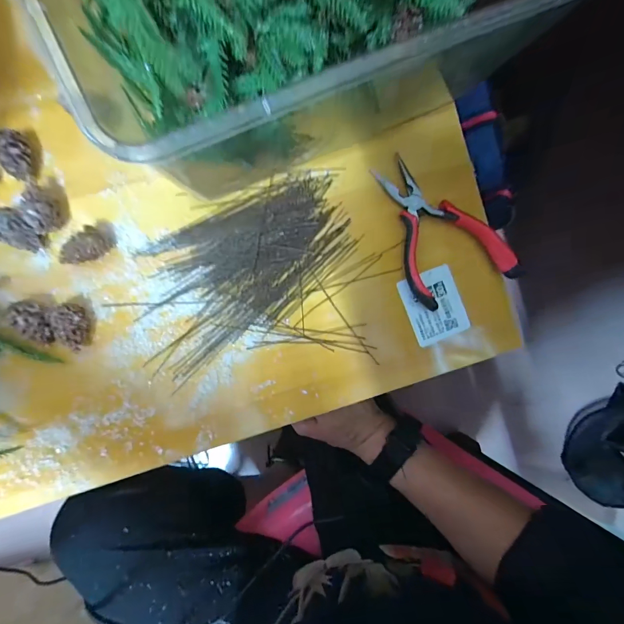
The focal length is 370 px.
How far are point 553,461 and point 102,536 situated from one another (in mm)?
959

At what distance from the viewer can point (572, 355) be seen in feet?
2.944

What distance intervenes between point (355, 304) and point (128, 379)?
18.9cm

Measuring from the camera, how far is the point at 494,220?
26.46 inches

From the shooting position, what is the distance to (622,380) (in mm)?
900

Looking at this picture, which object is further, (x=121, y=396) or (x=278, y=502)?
(x=278, y=502)

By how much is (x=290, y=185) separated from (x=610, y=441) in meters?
1.012

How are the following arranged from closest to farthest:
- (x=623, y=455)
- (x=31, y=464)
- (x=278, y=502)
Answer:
(x=31, y=464) < (x=278, y=502) < (x=623, y=455)

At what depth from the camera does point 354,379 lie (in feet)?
0.993

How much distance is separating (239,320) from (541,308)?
2.863 ft

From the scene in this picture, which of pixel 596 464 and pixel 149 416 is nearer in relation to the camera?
pixel 149 416

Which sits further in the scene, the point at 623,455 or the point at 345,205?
the point at 623,455

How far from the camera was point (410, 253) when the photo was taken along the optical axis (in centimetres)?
30.4

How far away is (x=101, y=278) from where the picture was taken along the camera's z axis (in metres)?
0.284

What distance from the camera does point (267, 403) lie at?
0.963 feet

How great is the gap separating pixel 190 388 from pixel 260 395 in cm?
5.5

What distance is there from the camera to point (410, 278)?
304 millimetres

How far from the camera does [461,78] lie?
63.2 cm

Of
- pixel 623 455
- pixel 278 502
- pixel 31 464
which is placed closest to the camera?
pixel 31 464

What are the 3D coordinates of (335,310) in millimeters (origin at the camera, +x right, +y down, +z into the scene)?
(19, -1, 306)

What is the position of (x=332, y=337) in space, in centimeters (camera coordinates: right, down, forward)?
(1.7, 2.1, 30.4)

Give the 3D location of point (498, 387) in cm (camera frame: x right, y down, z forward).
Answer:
(44.6, 18.2, 87.8)

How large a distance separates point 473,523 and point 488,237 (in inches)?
9.31
